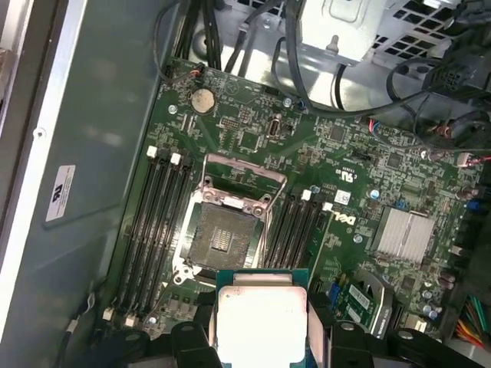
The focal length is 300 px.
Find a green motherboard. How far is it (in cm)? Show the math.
Location: (360, 184)
Endpoints: (132, 187), (438, 280)
Span in the image = √((438 − 132)² + (280 − 187)²) = 320 px
Physical span ≈ 30.3 cm
Distance from the camera = focal length × physical span / span in the image = 300 × 30.3 / 320 = 28.4 cm
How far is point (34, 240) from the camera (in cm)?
14.8
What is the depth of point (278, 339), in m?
0.140
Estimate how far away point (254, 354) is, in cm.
14.1
